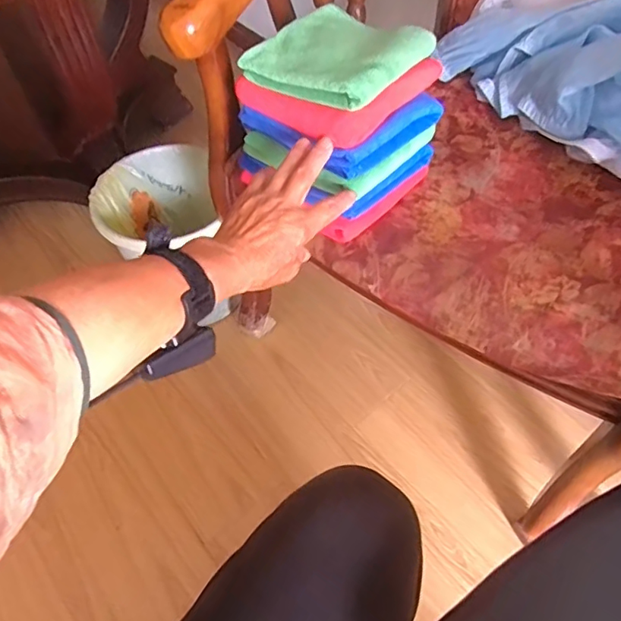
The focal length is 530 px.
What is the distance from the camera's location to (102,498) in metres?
0.87

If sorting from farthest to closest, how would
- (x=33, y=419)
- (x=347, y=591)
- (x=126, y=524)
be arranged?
(x=126, y=524), (x=347, y=591), (x=33, y=419)

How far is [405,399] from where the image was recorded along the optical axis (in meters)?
0.98

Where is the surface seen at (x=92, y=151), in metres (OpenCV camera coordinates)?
(-0.526, -0.384, 1.279)

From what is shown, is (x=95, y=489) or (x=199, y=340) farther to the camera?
(x=95, y=489)

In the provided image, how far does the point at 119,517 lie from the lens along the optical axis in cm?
86.6

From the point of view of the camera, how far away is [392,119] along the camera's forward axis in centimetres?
54.9

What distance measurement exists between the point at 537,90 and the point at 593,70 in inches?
3.37

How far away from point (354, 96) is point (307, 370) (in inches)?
24.46

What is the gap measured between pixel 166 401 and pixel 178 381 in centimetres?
4.0

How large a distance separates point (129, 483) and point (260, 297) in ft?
1.28

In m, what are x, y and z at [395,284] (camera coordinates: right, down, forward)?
(0.093, -0.028, 0.577)

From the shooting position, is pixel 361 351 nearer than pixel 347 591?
No

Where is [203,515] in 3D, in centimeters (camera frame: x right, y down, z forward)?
(-17.8, 34.2, 88.5)

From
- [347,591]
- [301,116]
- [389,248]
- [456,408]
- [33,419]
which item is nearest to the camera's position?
[33,419]

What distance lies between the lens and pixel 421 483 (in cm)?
89.5

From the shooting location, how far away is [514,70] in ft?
2.32

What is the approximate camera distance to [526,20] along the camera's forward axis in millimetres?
680

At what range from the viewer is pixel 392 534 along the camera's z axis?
1.325ft

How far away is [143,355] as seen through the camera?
15.05 inches

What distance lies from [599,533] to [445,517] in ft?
1.68

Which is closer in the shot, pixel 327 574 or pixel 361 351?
pixel 327 574

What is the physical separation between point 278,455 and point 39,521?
1.275 feet
